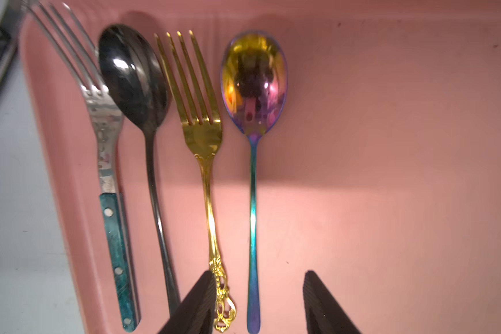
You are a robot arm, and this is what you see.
| the black spoon @ (134, 77) distance from fingertips | 125 mm |
| fingertip plane to the teal-handled fork @ (107, 149) | 63 mm |
| the gold fork @ (204, 143) sideways distance from gripper | left: 38 mm |
| the teal-handled fork @ (107, 149) left-right relation to gripper | left |
| the iridescent spoon @ (252, 209) from fingertips, gripper axes | left: 5 mm, up: 0 mm, forward: 53 mm |
| the gold fork @ (204, 143) depth estimate | 130 mm |
| the teal-handled fork @ (107, 149) vertical alignment error from the gripper's centerline, hand camera | up: 40 mm |
